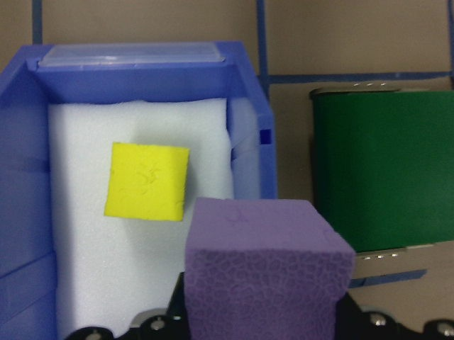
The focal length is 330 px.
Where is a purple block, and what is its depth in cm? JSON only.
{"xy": [268, 270], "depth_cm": 12.6}
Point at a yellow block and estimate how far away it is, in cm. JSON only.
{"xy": [147, 183], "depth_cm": 26.6}
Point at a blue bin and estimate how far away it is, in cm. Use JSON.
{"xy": [45, 74], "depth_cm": 28.7}
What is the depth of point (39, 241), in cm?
28.6
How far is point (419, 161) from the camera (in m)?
0.32
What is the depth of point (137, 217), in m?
0.26
